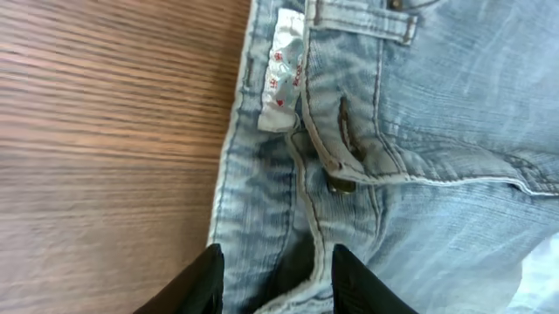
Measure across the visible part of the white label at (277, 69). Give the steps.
Physical size: about 1.4 cm
Endpoints: (266, 68), (299, 73)
Size in pixels = sqrt((299 - 266)^2 + (73 - 68)^2) = 33 px
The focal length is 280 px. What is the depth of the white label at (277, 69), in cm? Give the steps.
Distance from the camera = focal length * physical size / size in pixels = 280 * 1.4 / 33 = 11.9 cm
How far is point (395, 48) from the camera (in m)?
0.126
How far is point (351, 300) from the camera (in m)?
0.071
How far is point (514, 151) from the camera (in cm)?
18.6
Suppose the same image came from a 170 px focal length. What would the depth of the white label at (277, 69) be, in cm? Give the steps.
Distance from the camera = focal length * physical size / size in pixels = 170 * 1.4 / 33 = 7.2 cm
